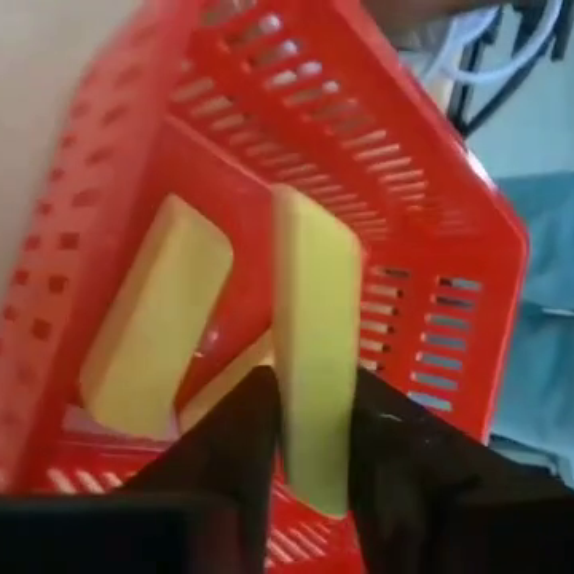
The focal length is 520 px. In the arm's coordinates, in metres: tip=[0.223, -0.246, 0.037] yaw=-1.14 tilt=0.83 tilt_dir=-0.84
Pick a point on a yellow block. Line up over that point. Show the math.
Yellow block: pixel (316, 359)
Spot straight below the gripper: (197, 353)
Gap right in the image ≈ -0.019 m, after correcting for the viewing angle (in raw pixels, the point is right of the landing spot)
Gap up in the image ≈ 0.012 m
Image right, in the arm's axes = (cos(yaw), sin(yaw)) = (cos(-1.14), sin(-1.14)) = (0.418, -0.909)
Image up, in the arm's axes = (-sin(yaw), cos(yaw)) = (0.909, 0.418)
Move = gap right × image right + gap up × image up = -0.019 × (0.418, -0.909) + 0.012 × (0.909, 0.418) = (0.003, 0.022) m
New position = tip + move = (0.223, -0.246) + (0.003, 0.022) = (0.226, -0.224) m
Length of the move = √(0.003² + 0.022²) = 0.022 m
Lined up to begin with (within 0.02 m)? 0.022 ≥ 0.02, so no
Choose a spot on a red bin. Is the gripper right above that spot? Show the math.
Red bin: pixel (418, 239)
Spot straight below the gripper: (197, 353)
Gap right in the image ≈ 0.097 m
Gap up in the image ≈ 0.028 m
Image right, in the arm's axes = (cos(yaw), sin(yaw)) = (cos(-1.14), sin(-1.14)) = (0.418, -0.909)
Image up, in the arm's axes = (-sin(yaw), cos(yaw)) = (0.909, 0.418)
Move = gap right × image right + gap up × image up = 0.097 × (0.418, -0.909) + 0.028 × (0.909, 0.418) = (0.066, -0.076) m
New position = tip + move = (0.223, -0.246) + (0.066, -0.076) = (0.289, -0.322) m
Length of the move = √(0.066² + (-0.076)²) = 0.101 m
Lined up (within 0.02 m)? 0.101 ≥ 0.02, so no
